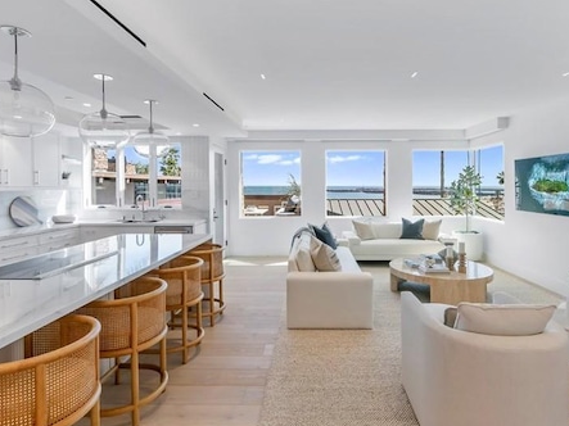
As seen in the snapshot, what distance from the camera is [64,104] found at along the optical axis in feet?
16.3

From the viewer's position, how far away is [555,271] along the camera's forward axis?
4.98 m

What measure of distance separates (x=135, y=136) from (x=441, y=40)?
292 cm

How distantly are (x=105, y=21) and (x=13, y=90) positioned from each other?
626mm

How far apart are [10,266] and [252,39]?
2.35m

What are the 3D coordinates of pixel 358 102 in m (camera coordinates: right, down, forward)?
(1.02, -1.52, 5.05)

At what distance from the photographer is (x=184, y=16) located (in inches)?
98.5

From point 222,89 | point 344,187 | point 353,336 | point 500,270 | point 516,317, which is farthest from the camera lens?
point 344,187

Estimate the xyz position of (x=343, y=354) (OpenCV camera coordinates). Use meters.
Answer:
(0.51, 1.19, 3.27)

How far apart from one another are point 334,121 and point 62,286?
17.3ft

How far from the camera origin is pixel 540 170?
16.8ft

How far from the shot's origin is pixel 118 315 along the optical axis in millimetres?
2205

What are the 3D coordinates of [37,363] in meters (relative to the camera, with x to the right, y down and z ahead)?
(-0.87, 0.53, 1.42)

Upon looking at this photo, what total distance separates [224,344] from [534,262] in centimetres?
462

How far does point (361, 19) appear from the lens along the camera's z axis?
2.53 m

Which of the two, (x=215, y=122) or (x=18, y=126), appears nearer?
(x=18, y=126)

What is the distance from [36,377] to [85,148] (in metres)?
5.96

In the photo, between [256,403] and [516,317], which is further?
[256,403]

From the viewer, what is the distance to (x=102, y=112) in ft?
10.4

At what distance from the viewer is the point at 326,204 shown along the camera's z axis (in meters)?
7.98

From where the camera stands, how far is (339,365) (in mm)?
3085

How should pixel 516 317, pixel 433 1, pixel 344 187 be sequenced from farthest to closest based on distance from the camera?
pixel 344 187
pixel 433 1
pixel 516 317

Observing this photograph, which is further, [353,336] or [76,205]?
[76,205]
